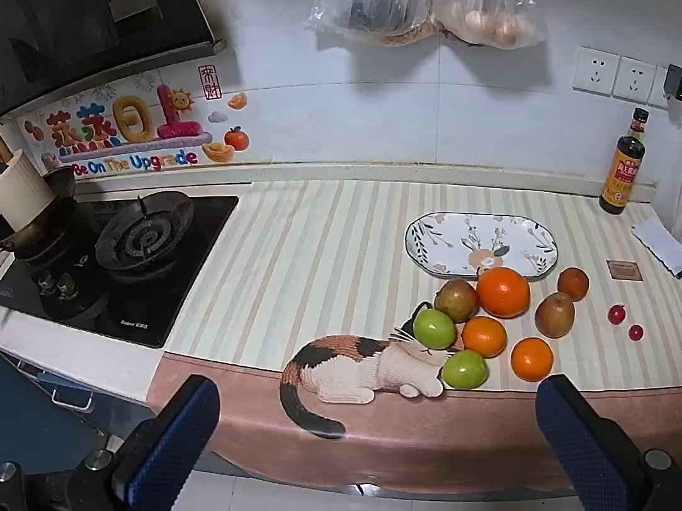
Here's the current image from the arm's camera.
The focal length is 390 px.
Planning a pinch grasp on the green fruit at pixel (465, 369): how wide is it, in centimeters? roughly 6.2 centimeters
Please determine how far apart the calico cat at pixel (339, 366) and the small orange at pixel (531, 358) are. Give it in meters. Best guess: 0.273 meters.
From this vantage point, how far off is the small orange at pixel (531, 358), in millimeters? Roughly 490 millimeters.
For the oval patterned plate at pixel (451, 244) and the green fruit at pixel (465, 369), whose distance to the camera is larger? The oval patterned plate is further away.
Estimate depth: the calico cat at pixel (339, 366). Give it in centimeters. About 54.7 centimeters from the camera.
